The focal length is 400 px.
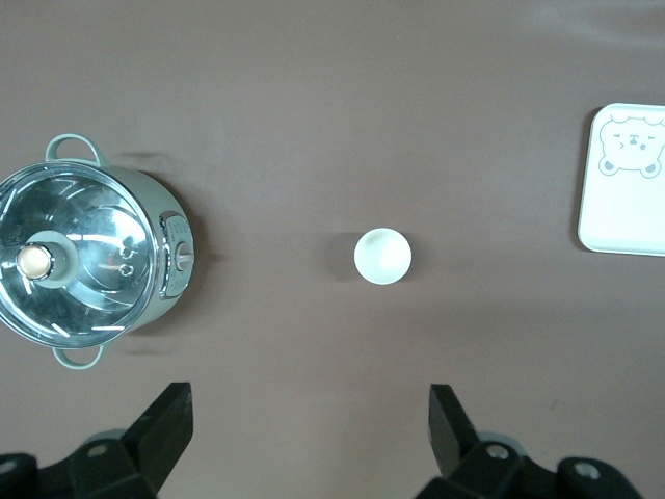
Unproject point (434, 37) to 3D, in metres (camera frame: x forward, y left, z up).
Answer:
(0.599, -0.148, 0.323)

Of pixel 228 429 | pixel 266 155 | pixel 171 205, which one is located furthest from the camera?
pixel 228 429

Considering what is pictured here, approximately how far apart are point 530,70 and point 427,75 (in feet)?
0.504

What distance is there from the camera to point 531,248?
62.5 centimetres

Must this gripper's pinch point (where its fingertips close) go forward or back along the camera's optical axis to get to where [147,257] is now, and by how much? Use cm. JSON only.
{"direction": "forward", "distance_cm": 38.0}

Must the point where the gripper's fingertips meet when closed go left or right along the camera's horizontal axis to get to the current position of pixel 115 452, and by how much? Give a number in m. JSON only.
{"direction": "left", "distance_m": 0.047}

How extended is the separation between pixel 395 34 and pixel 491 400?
0.593 meters

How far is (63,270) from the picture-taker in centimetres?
47.3

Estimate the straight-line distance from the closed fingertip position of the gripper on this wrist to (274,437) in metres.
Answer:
0.569

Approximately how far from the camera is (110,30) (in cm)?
61.2

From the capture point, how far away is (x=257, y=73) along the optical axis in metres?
0.612

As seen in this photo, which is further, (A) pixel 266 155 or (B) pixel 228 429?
(B) pixel 228 429

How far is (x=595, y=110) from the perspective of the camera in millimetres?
601

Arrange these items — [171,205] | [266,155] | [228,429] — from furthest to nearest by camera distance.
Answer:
[228,429], [266,155], [171,205]

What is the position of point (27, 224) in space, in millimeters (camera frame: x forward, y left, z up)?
(533, 412, 40)

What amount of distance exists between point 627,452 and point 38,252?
900mm

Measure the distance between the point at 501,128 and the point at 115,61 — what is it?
60.0 cm

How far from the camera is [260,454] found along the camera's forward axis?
0.674 m

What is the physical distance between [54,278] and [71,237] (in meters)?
0.126

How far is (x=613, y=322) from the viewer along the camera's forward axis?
0.633 m

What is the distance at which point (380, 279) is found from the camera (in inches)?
21.96

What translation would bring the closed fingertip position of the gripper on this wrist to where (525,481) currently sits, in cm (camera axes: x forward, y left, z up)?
(-6.6, -5.7, 0.6)

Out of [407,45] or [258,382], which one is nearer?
[407,45]

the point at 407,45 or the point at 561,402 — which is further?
the point at 561,402

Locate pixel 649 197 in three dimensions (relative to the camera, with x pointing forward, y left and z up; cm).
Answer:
(60.7, -47.8, 8.7)

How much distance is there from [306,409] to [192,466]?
0.222m

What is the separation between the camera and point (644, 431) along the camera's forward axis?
2.131 feet
